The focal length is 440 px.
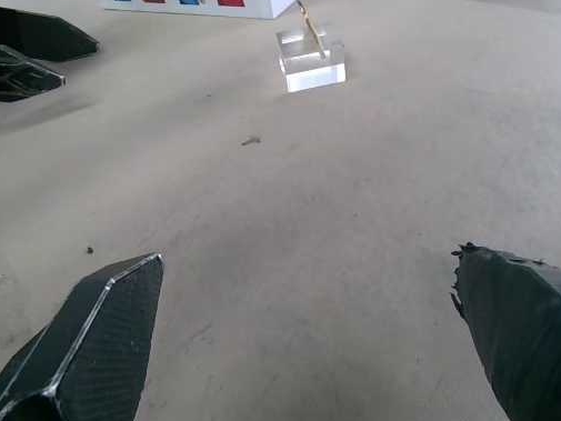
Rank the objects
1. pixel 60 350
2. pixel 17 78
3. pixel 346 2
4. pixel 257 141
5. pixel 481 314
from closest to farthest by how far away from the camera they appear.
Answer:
pixel 60 350 → pixel 481 314 → pixel 257 141 → pixel 17 78 → pixel 346 2

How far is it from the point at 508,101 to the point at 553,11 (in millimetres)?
88

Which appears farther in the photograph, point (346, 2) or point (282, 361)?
point (346, 2)

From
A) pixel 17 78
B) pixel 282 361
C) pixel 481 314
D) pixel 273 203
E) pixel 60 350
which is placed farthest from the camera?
pixel 17 78

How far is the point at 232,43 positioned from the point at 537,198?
194mm

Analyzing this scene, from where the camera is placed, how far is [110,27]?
319 mm

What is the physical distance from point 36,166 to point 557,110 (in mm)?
226

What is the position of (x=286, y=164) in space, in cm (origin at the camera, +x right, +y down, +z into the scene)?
(0.2, -1.8, 17.8)

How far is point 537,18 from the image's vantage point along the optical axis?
230 millimetres

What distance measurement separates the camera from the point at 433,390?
0.105m

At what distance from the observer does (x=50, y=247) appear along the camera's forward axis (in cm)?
16.4

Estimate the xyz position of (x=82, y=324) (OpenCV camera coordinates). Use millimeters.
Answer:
(-30, 17, 64)

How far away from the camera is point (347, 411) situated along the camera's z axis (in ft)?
0.342

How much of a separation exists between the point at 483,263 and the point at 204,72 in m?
0.198

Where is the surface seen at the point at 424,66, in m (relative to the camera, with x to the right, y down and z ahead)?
(0.069, -0.069, 0.216)

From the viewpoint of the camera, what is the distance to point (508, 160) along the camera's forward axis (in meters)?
0.159

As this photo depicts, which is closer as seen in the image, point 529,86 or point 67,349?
point 67,349

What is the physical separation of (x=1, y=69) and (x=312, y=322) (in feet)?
0.670

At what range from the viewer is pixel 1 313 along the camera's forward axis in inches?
5.69

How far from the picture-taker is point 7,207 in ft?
0.610

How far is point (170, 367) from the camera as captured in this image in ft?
0.397

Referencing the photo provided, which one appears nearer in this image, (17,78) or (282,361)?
(282,361)

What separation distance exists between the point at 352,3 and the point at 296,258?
20.9 centimetres
